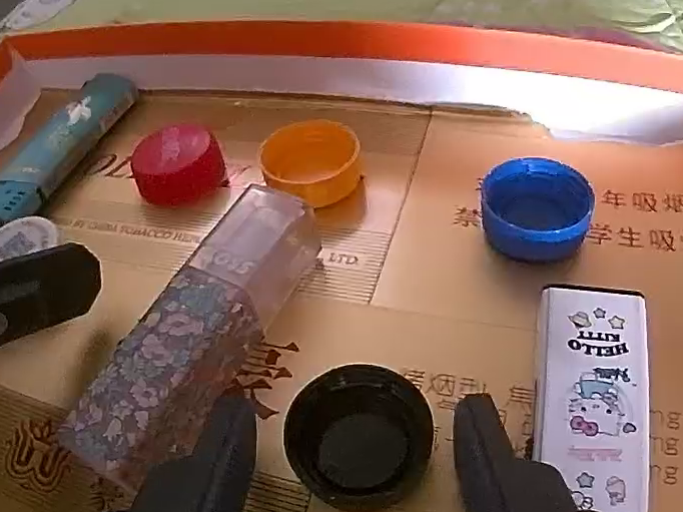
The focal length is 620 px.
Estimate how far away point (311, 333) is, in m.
0.15
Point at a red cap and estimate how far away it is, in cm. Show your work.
Position in the image: (178, 162)
Opposite edges: (136, 185), (217, 144)
Apparent span = √((217 - 136)² + (185 - 144)²) = 91 px
Actual span ≈ 2.9 cm
Distance from the camera = focal length · actual span / apparent span = 620 · 2.9 / 91 = 19.8 cm
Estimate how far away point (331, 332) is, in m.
0.15
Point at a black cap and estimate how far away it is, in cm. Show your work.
Position in the image: (357, 433)
Opposite edges: (283, 438), (433, 438)
Apparent span = 433 - 283 = 150 px
Actual span ≈ 3.0 cm
Distance from the camera = focal length · actual span / apparent span = 620 · 3.0 / 150 = 12.4 cm
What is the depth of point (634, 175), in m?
0.17
